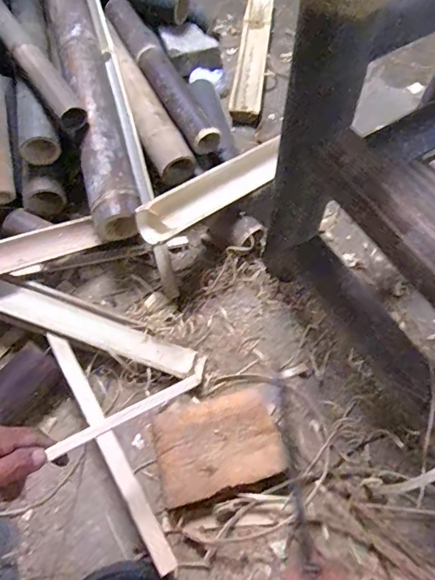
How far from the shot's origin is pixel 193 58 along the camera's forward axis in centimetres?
96.2

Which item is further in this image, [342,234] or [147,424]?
[342,234]

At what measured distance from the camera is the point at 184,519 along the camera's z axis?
0.63m

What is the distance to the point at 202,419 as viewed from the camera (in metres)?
0.66

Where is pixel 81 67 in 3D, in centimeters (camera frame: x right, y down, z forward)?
(-25.2, -41.1, 78.5)

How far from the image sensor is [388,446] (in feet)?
2.24

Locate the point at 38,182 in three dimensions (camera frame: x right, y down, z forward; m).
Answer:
(-0.318, -0.192, 0.781)

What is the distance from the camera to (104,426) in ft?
1.69

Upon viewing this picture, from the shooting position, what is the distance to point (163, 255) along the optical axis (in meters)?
0.80

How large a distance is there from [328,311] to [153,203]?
32.7 cm

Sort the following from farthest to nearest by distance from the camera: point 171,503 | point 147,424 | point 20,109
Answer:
point 20,109 → point 147,424 → point 171,503

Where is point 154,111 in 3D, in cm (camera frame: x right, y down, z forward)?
(-11.6, -33.1, 80.5)

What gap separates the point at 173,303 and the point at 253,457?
0.26m

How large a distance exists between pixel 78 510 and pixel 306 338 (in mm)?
400

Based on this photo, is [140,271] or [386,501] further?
[140,271]

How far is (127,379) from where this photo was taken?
702 millimetres

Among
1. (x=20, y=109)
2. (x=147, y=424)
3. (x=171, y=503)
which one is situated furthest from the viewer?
(x=20, y=109)

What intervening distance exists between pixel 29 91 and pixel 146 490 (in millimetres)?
696

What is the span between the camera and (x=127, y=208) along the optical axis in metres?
0.71

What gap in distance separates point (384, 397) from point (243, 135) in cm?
54.1

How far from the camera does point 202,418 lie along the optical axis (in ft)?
2.17

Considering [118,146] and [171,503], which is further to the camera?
[118,146]

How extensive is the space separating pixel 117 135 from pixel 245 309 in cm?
36.3
